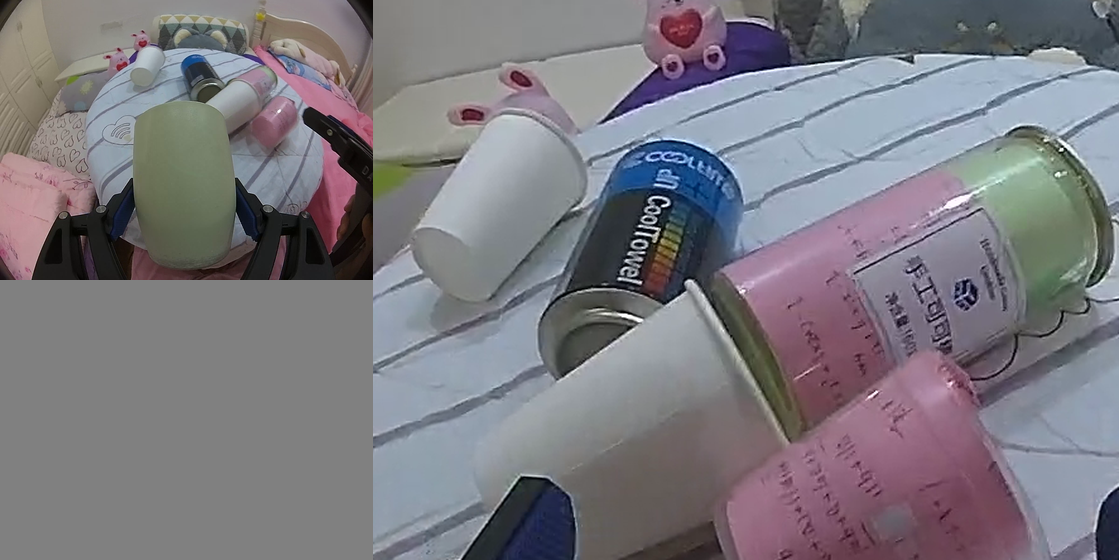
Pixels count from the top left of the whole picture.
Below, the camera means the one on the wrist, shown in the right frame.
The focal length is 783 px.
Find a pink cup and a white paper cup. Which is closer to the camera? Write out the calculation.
Pink cup: at (884, 520), depth ~ 17.2 cm
White paper cup: at (632, 433), depth ~ 20.9 cm
Depths: 17.2 < 20.9
Closer to the camera: pink cup
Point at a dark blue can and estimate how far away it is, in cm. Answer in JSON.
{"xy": [644, 255], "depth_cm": 27.8}
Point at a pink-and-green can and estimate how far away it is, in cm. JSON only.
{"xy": [948, 268], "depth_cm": 24.6}
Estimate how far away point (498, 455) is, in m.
0.212
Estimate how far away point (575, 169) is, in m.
0.406
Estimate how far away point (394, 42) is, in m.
1.650
